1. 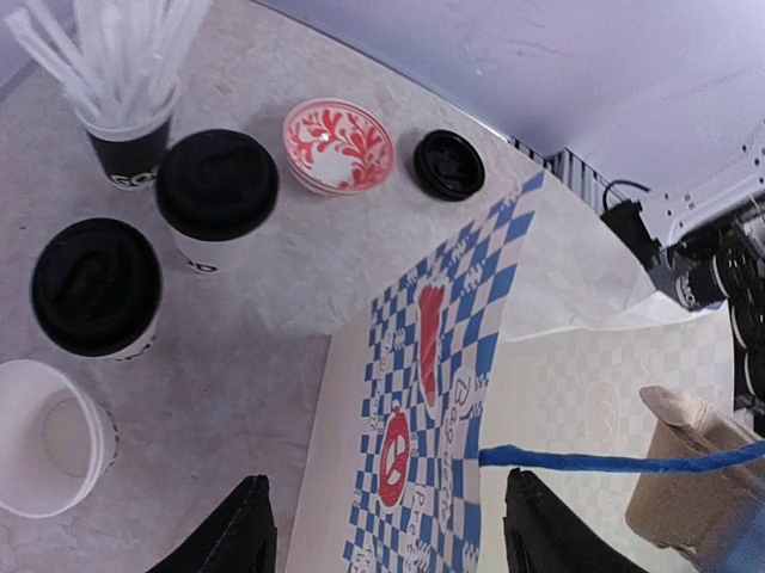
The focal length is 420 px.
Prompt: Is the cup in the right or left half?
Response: left

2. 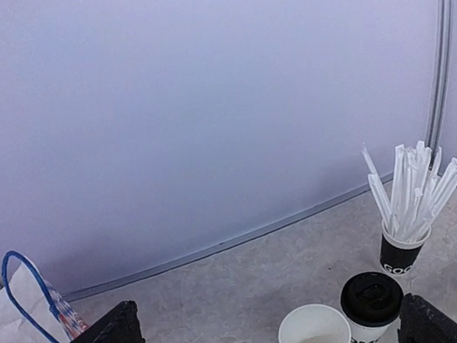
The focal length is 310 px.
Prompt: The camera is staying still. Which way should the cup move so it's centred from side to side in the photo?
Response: left

